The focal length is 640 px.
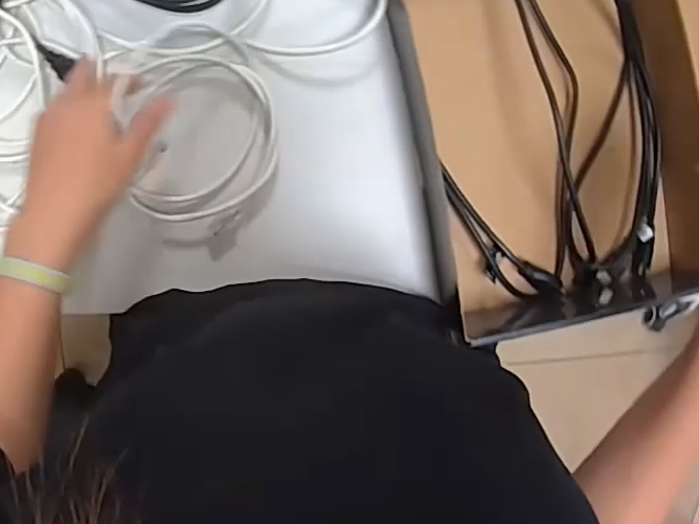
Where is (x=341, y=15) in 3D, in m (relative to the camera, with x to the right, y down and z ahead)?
(0.000, -0.200, 0.498)

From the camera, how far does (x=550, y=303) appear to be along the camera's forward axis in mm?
531

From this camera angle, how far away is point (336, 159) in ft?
1.64

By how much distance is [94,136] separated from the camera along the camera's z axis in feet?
1.26

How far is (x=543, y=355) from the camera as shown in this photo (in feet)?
3.99

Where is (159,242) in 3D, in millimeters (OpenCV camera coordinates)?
(-149, -16, 492)

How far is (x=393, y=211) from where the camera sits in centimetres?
51.4

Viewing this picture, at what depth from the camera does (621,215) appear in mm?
533

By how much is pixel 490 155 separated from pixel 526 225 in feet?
0.22

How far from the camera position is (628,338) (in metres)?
1.23

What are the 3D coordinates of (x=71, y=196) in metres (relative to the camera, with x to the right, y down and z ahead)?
(-0.168, -0.042, 0.365)

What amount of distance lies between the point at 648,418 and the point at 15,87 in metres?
0.52

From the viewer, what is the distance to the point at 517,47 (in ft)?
1.65

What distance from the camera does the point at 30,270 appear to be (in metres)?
0.35
